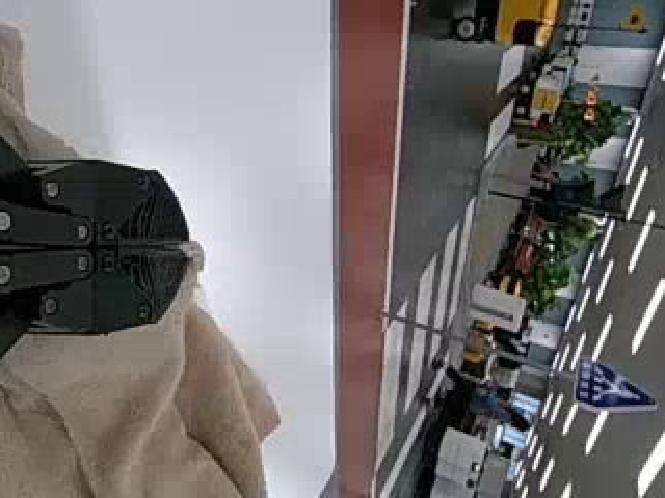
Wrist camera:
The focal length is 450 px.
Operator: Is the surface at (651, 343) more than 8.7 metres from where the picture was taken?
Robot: no
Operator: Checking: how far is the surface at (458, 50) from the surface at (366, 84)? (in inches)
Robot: 78.0 inches
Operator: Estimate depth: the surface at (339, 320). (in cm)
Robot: 305.3 centimetres
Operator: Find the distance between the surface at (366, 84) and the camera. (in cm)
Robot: 252.4 centimetres
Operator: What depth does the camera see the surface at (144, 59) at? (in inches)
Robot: 13.6 inches
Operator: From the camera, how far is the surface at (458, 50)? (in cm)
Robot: 403.3 centimetres
